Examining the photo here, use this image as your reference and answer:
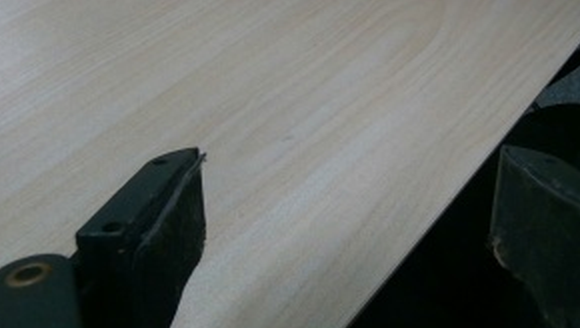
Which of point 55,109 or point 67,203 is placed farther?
point 55,109

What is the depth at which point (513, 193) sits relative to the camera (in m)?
0.091

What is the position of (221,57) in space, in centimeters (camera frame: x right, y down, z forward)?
(-2.9, -4.5, 18.4)

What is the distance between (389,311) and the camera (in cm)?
13.2

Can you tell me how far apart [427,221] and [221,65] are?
103 mm

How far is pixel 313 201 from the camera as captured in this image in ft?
0.491

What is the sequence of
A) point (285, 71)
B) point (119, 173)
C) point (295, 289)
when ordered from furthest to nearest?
point (285, 71) → point (119, 173) → point (295, 289)

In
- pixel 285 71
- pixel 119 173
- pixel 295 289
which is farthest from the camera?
pixel 285 71

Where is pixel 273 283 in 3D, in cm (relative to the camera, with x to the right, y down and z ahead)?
(-0.5, 3.6, 13.6)

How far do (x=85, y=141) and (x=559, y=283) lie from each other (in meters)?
0.153

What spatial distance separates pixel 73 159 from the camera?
159 mm

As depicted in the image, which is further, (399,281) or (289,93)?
(289,93)

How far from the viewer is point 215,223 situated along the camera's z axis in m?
0.146

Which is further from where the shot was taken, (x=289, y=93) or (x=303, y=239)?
(x=289, y=93)

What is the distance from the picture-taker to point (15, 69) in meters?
0.181

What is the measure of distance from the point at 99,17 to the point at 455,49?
16.0 centimetres

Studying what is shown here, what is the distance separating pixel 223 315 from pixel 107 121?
86 mm

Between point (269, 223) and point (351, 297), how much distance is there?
35 mm

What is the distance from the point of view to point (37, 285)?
0.065 meters

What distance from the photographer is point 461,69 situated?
180mm

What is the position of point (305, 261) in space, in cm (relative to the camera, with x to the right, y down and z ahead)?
(0.5, 3.1, 13.9)

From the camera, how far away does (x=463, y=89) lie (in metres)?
0.175

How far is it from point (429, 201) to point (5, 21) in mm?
195
